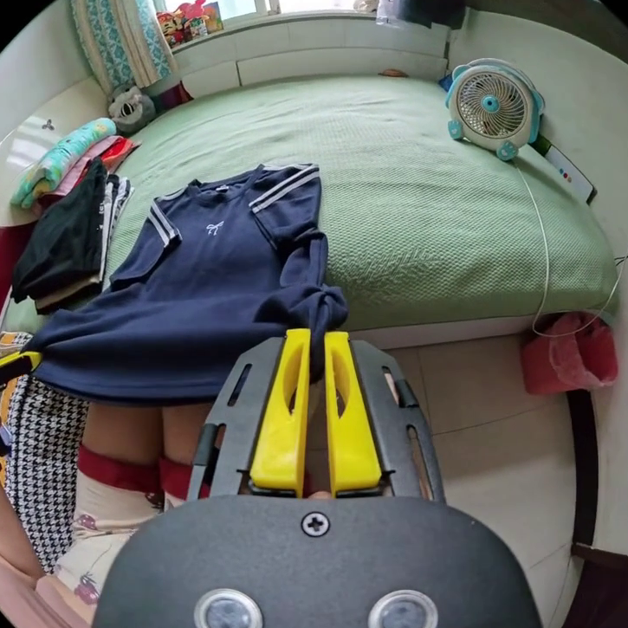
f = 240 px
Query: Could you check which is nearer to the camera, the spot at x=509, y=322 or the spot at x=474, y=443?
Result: The spot at x=509, y=322
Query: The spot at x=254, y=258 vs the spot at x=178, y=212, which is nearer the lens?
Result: The spot at x=254, y=258
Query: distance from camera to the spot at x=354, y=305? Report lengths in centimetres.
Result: 42.8 cm
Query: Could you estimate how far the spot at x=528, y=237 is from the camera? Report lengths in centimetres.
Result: 39.6 cm
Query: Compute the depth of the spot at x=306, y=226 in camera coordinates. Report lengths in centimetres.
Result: 42.7 cm
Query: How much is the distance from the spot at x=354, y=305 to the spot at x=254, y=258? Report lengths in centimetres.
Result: 20.2 cm
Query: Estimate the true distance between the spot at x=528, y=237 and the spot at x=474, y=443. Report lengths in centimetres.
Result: 69.2 cm
